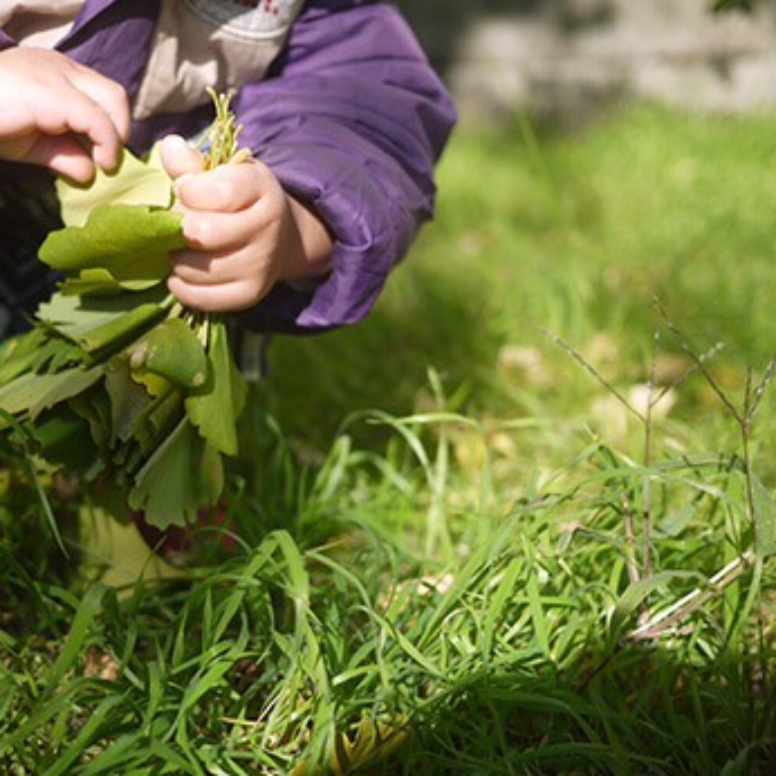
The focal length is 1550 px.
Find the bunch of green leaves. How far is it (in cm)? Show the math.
Pixel: (124, 350)
Endpoints: (124, 153), (128, 503)
Span in the image = sqrt((128 - 124)^2 + (503 - 153)^2) = 350 px
True span ≈ 14.8 cm
Distance from the camera = focal length * true span / span in the image = 1550 * 14.8 / 350 = 65.5 cm
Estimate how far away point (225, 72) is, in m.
0.777
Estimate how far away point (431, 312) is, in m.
1.042
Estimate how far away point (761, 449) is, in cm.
80.6
